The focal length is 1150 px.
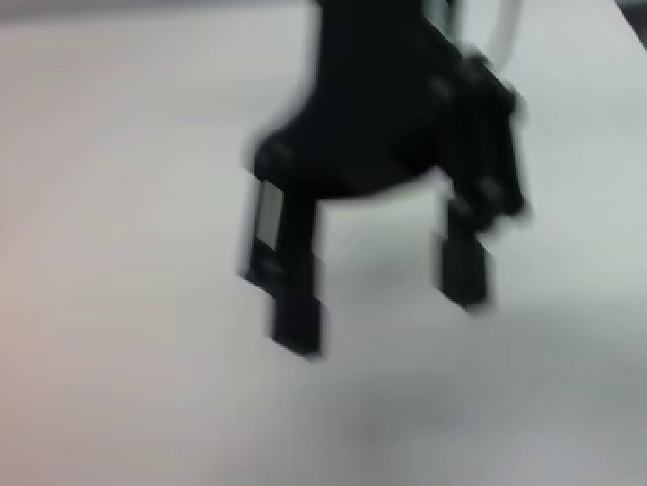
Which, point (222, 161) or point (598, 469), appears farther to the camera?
point (222, 161)

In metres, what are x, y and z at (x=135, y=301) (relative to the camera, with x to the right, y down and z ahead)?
(-0.089, 0.028, 0.555)

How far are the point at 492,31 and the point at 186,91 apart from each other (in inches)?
9.18

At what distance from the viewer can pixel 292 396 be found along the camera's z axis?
0.480 m

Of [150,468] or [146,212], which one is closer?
[150,468]

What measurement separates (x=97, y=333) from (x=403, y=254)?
0.153 meters

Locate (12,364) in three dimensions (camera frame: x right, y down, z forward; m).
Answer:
(-0.134, 0.052, 0.515)

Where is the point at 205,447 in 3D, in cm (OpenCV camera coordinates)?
(-4.6, 7.9, 45.6)

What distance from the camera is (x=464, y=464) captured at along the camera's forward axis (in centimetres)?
43.5

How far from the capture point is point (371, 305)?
1.765 feet

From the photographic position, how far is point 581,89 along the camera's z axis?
0.760 m

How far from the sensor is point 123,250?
59.8 cm

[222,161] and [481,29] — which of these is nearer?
[222,161]

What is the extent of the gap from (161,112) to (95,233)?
0.164 metres

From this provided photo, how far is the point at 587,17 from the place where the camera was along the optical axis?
2.880ft

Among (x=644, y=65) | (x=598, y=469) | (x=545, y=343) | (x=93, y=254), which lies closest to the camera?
(x=598, y=469)

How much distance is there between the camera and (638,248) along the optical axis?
1.864ft

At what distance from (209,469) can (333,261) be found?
160mm

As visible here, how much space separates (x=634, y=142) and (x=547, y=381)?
0.255 metres

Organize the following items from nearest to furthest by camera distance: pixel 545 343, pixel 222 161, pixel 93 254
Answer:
pixel 545 343
pixel 93 254
pixel 222 161

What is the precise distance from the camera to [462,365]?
19.30 inches

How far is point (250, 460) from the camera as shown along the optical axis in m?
0.447

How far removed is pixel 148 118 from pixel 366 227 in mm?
215
